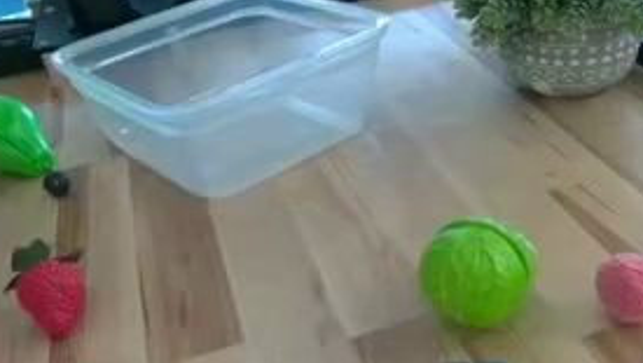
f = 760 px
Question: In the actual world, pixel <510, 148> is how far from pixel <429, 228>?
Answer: 95 mm

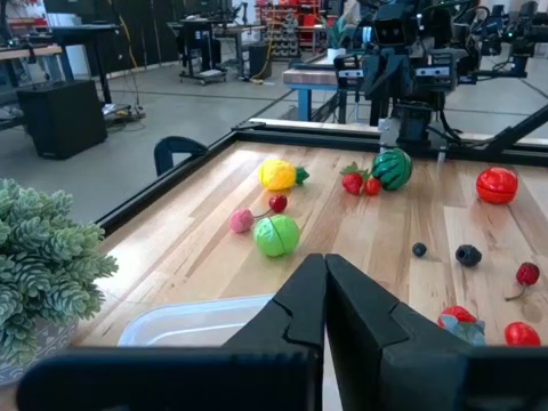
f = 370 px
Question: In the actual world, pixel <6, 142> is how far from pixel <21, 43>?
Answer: 857 mm

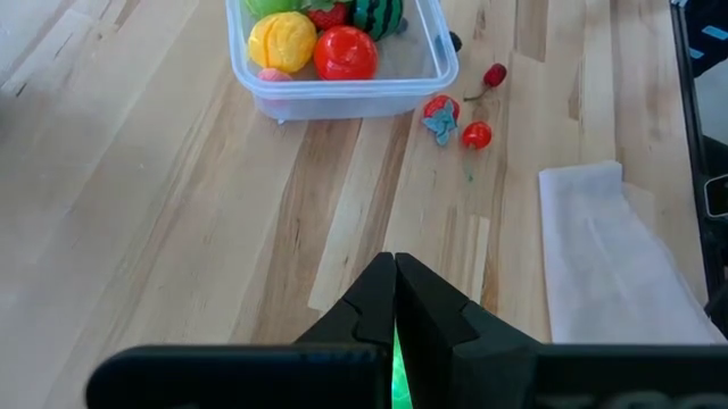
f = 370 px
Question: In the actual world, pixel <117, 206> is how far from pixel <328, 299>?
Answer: 162 mm

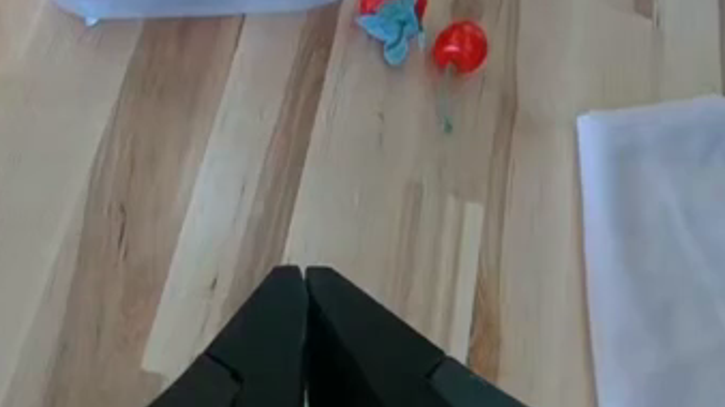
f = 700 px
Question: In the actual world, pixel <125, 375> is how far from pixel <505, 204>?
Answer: 187 mm

